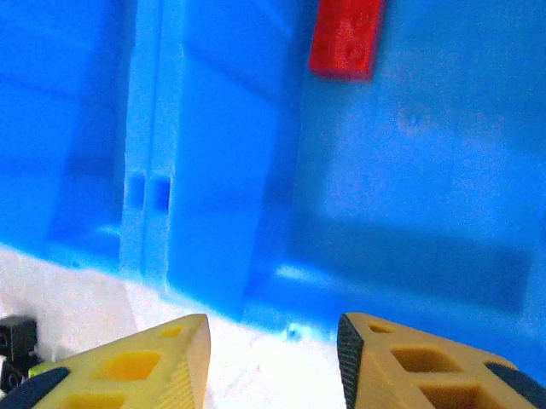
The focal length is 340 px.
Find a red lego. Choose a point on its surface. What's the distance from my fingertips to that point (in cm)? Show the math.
Where the fingertips would meet: pixel (274, 332), depth ≈ 9.3 cm
Red lego: pixel (347, 27), depth ≈ 17.3 cm
Forward = object depth - fingertip depth = 17.3 - 9.3 = 8.0 cm
Right of the fingertips ≈ 3.9 cm
Down from the fingertips ≈ -12.8 cm
Total distance = √(forward² + right² + down²) = √(8.0² + 3.9² + (-12.8)²) = 15.6 cm
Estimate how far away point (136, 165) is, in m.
0.116
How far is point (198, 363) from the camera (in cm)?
7.9
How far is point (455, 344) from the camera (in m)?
0.071
